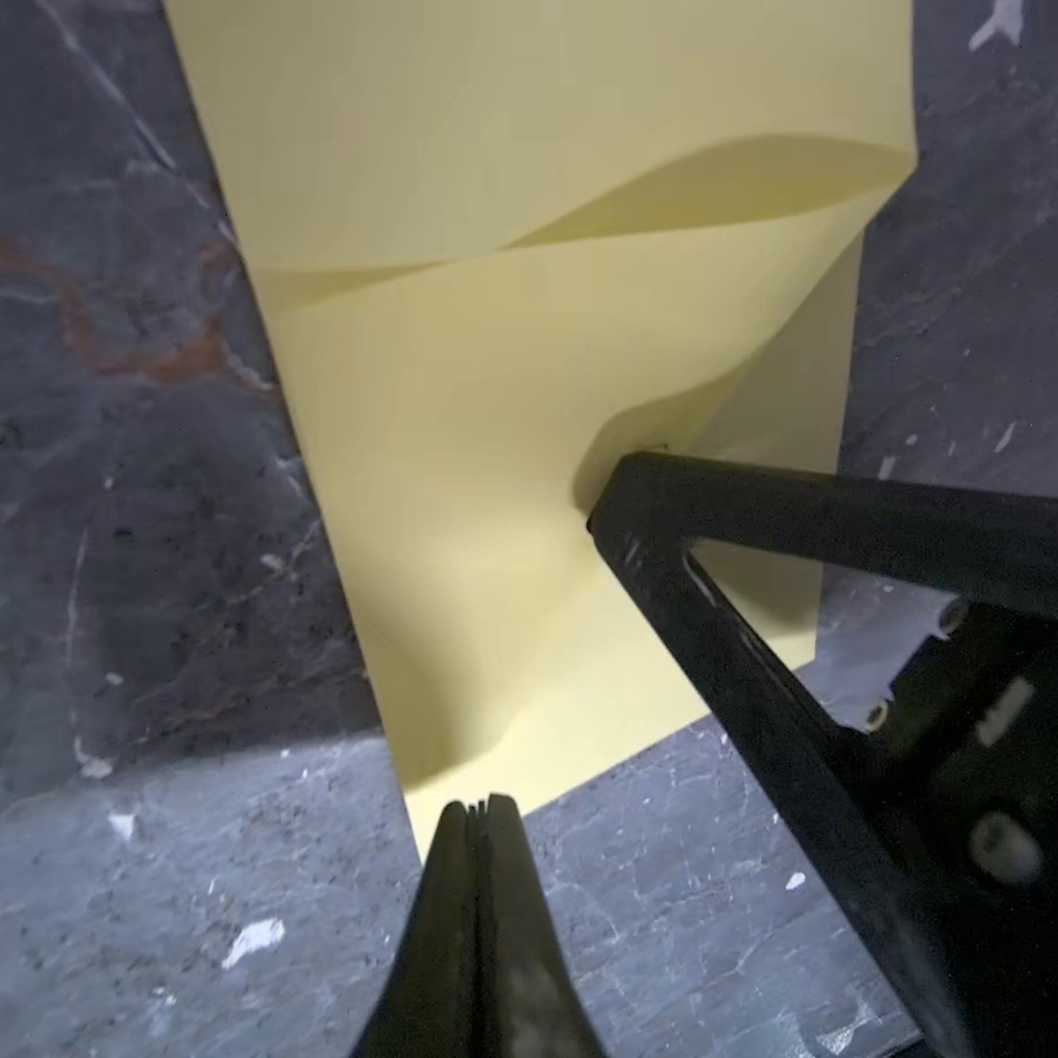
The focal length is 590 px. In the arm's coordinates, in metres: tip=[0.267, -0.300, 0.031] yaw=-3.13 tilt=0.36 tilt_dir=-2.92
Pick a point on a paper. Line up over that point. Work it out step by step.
Paper: at (554, 204)
Spot straight below the gripper: (436, 751)
Gap right in the image ≈ 0.018 m
Gap up in the image ≈ 0.088 m
Image right, in the arm's axes = (cos(yaw), sin(yaw)) = (cos(-3.13), sin(-3.13)) = (-1.000, -0.012)
Image up, in the arm's axes = (-sin(yaw), cos(yaw)) = (0.012, -1.000)
Move = gap right × image right + gap up × image up = 0.018 × (-1.000, -0.012) + 0.088 × (0.012, -1.000) = (-0.017, -0.088) m
Goal = tip + move = (0.267, -0.300) + (-0.017, -0.088) = (0.250, -0.388) m
Distance to move = √((-0.017)² + (-0.088)²) = 0.090 m
Lined up to begin with (within 0.02 m)? 0.090 ≥ 0.02, so no
